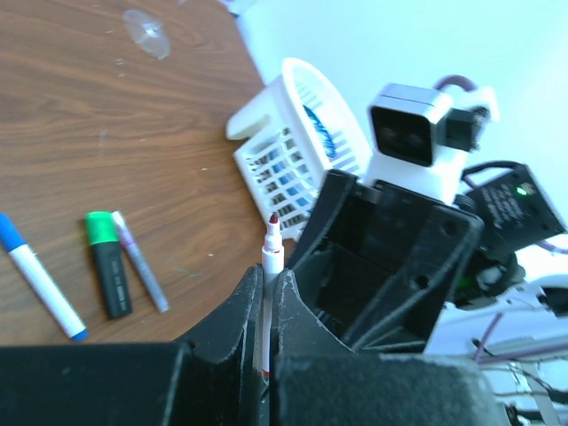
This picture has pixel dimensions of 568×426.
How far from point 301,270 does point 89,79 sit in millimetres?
383

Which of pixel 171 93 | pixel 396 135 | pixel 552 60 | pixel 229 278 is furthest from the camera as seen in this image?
pixel 552 60

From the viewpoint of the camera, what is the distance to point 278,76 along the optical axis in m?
0.528

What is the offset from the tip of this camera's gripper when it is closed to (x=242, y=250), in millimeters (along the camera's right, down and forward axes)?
(-64, 29, 386)

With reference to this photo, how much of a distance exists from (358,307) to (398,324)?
3.2cm

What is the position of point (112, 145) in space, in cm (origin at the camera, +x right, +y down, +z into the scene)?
(-21.1, -8.4, 40.8)

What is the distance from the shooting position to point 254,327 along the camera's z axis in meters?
0.085

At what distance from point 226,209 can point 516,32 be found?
0.667 meters

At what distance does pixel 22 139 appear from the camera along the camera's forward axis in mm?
324

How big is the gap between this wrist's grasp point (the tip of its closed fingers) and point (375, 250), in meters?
0.094

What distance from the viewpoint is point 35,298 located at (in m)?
0.284

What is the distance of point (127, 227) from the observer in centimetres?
38.2

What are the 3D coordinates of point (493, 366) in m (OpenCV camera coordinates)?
(0.472, 0.350, 0.793)

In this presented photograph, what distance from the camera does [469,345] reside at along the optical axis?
0.818 m

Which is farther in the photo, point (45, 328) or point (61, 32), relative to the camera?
point (61, 32)

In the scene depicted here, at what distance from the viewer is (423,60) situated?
760 mm

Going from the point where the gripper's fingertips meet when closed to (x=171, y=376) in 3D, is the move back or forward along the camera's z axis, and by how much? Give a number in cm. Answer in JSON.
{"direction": "back", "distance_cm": 11.6}

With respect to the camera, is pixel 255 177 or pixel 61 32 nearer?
pixel 61 32

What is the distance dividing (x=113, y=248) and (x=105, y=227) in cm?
2.2

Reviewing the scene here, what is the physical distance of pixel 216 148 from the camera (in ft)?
1.900

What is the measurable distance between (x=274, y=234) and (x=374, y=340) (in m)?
0.087

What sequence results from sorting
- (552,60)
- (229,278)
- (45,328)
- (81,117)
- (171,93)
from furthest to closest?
(552,60), (171,93), (229,278), (81,117), (45,328)

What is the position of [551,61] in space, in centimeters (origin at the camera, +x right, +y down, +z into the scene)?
(50.8, -29.9, 66.4)

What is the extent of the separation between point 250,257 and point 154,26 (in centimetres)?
41.5

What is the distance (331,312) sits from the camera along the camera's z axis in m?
0.232

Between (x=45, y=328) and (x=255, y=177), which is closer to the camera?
(x=45, y=328)

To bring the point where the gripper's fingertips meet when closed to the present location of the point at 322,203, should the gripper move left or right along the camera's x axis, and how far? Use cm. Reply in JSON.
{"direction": "right", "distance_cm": 2.9}
